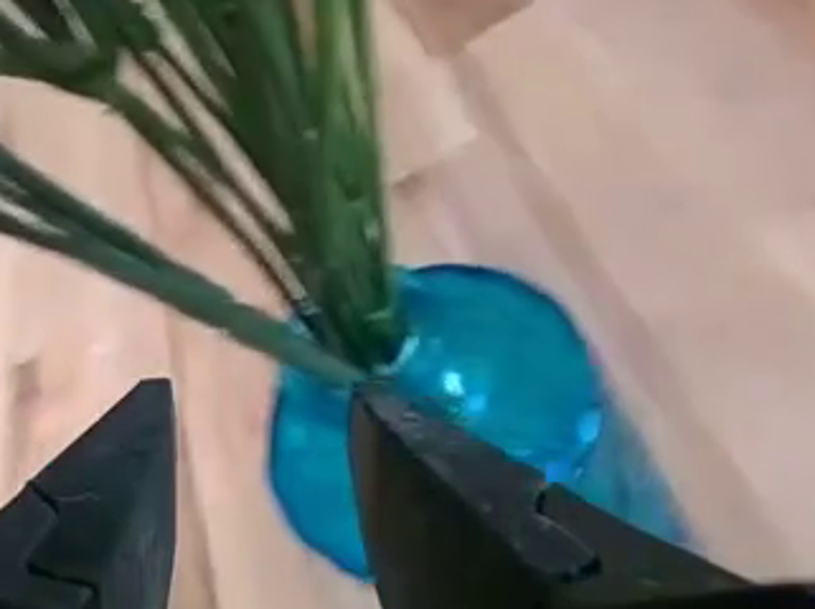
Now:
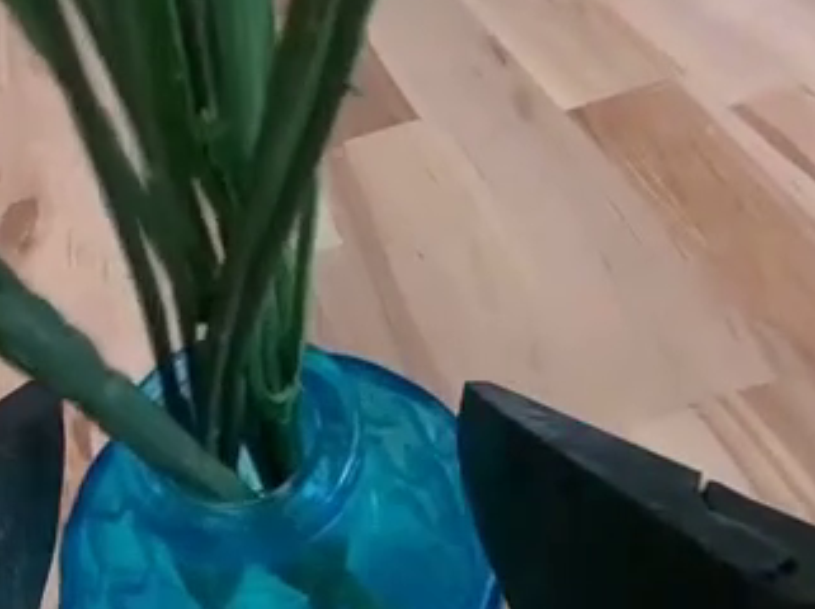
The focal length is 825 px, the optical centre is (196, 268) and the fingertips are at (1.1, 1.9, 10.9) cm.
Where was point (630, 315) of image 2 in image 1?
[757, 134]
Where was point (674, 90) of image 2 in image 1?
out of view
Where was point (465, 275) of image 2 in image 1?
[593, 136]
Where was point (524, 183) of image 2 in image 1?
[641, 36]
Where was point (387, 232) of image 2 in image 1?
[514, 115]
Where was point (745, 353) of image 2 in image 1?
out of view
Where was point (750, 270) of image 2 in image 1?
out of view
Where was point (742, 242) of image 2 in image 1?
out of view
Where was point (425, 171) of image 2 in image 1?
[544, 51]
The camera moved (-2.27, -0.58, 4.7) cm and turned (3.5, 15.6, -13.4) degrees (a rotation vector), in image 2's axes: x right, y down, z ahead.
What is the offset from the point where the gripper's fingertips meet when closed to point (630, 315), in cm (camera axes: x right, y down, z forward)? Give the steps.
In image 1: (757, 134)
Lens distortion: small
Corrected for the turn = (757, 134) rotated by (-3.5, -15.6, 13.4) degrees = (482, 291)
Parallax in x = 482 − 630 = -148 px
Pixels from centre = 482 − 196 = 286 px
Depth = (focal length × move right − pixels from centre × move ahead) / parallax = (825 × (-2.27) − 286 × 4.7) / (-148) = (-1872.75 − 1344.2) / (-148) = -3216.95 / (-148) = 21.7 cm
Right of the camera = (x − centre x) × depth / focal length = (630 − 196) × 21.7 / 825 = 11.4 cm
Down from the camera = (y − centre y) × depth / focal length = (315 − 268) × 21.7 / 825 = 1.2 cm
Offset = (right, down, depth) − fingertips = (11.4, 1.2, 21.7) − (1.1, 1.9, 10.9) = (10.3, -0.7, 10.8) cm
Between the fingers? no
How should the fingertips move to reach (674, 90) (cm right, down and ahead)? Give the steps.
In image 1: out of view, so can't triangulate
Estimated depth ≈ 27.7 cm
Right of the camera ≈ 16.2 cm
Down from the camera ≈ -6.1 cm
Offset = (right, down, depth) − fingertips = (16.2, -6.1, 27.7) − (1.1, 1.9, 10.9) = (15.1, -8.0, 16.8) cm
Between the fingers? no
